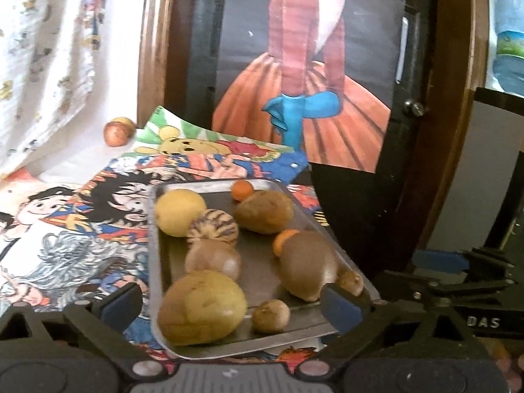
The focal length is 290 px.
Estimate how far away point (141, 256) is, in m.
0.281
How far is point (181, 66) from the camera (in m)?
0.812
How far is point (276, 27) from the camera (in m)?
0.734
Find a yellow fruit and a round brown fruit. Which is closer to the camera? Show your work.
Yellow fruit: pixel (178, 207), depth ≈ 29.8 cm
Round brown fruit: pixel (272, 316), depth ≈ 20.5 cm
Comparison: 20.5 < 29.8
Closer: round brown fruit
